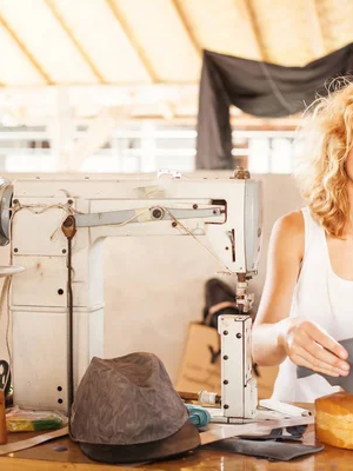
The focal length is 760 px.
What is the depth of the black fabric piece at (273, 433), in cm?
158.6
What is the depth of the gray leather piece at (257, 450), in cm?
148.5
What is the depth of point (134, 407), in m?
1.479
